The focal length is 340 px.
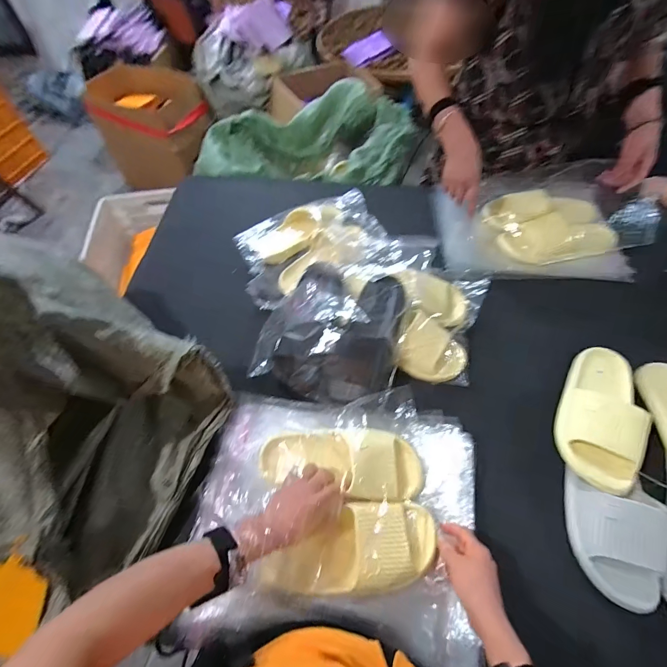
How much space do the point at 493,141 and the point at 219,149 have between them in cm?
84.9

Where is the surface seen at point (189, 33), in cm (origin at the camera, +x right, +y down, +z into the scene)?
(-86.7, -180.8, 205.4)

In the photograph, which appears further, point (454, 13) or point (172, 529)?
point (454, 13)

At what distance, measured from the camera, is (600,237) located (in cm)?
75.8

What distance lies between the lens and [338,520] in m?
0.469

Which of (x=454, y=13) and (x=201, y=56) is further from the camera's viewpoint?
(x=201, y=56)

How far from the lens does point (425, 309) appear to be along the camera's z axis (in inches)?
25.38

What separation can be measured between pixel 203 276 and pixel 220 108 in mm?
1713

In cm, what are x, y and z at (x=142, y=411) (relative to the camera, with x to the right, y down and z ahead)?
(-31.7, 12.9, 56.5)

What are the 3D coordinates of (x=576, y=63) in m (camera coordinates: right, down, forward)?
(0.482, -0.538, 0.677)

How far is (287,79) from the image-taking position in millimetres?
1880

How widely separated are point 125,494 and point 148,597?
0.283 meters

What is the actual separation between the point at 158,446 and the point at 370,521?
1.214ft

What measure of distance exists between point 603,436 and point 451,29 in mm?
867

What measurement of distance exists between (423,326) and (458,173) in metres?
0.390

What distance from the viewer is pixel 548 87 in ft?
2.296

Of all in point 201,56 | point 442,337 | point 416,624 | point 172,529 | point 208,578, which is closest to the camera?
point 208,578

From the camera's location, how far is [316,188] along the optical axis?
1069 millimetres

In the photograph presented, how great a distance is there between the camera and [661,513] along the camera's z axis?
48.1 centimetres

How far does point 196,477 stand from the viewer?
1.738 ft

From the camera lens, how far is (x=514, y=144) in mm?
808

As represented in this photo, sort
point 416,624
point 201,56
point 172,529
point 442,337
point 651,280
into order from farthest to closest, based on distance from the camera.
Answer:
1. point 201,56
2. point 651,280
3. point 442,337
4. point 172,529
5. point 416,624
